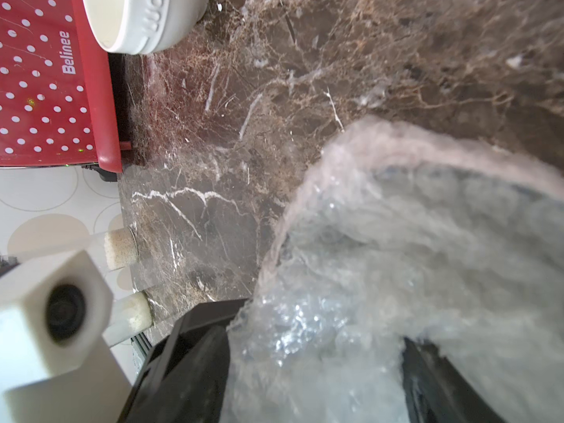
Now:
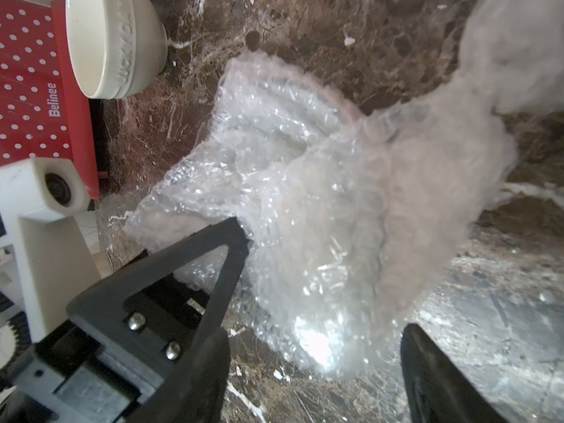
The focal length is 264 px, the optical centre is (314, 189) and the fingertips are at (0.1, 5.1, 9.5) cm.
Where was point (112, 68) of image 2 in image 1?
[138, 8]
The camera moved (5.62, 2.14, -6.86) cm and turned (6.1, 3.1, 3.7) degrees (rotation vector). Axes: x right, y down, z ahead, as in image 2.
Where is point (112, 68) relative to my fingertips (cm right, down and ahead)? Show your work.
Same point in image 1: (138, 8)
Lens distortion: small
Corrected for the turn = (138, 8) rotated by (-6.1, -3.1, -3.7) degrees = (118, 52)
Shift in y = 52 - 68 = -16 px
Pixels from centre = 52 - 189 = -137 px
Depth = (focal length * move down - pixels from centre * move ahead) / shift = (264 * 2.14 - (-137) * (-6.86)) / (-16) = (564.96 - 939.82) / (-16) = -374.86 / (-16) = 23.4 cm
Right of the camera ≈ -18.0 cm
Down from the camera ≈ -10.1 cm
Offset = (right, down, depth) - fingertips = (-18.0, -10.1, 23.4) - (0.1, 5.1, 9.5) = (-18.1, -15.2, 13.9) cm
Between the fingers? no
